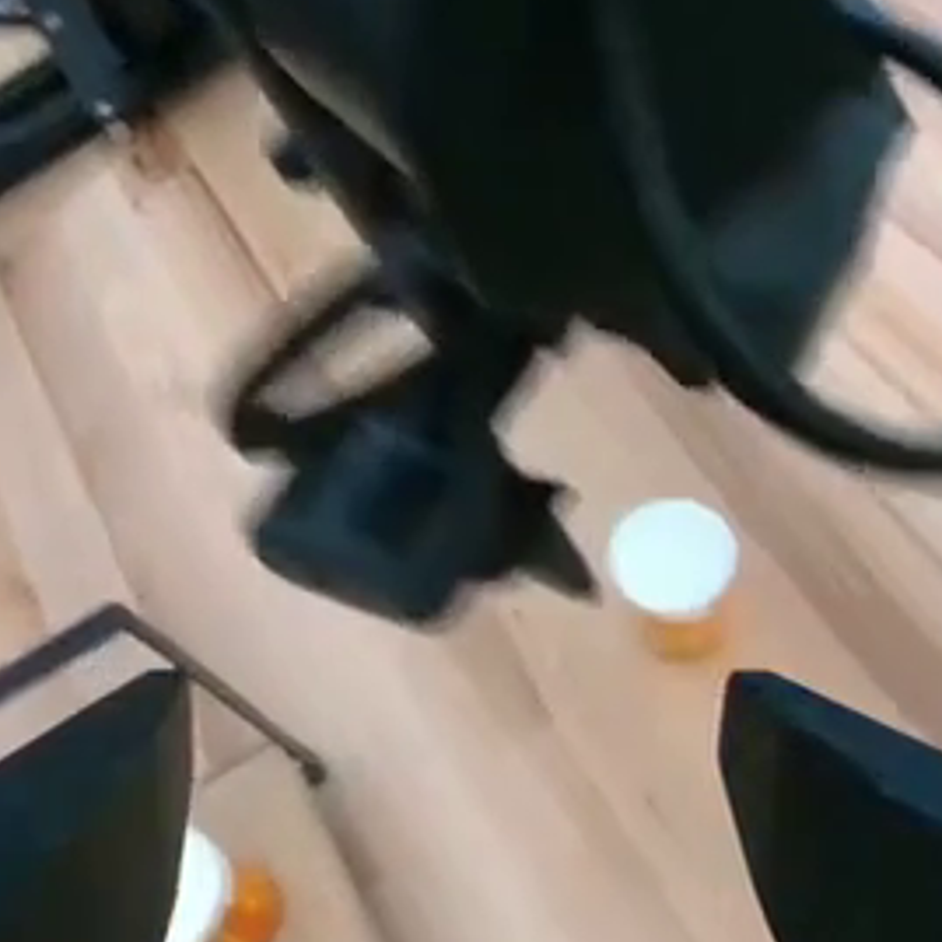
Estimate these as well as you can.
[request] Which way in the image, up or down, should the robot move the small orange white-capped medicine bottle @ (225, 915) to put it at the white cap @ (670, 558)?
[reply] up
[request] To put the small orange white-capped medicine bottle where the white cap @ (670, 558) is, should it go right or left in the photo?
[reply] right
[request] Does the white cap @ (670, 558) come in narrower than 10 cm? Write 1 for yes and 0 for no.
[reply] 1
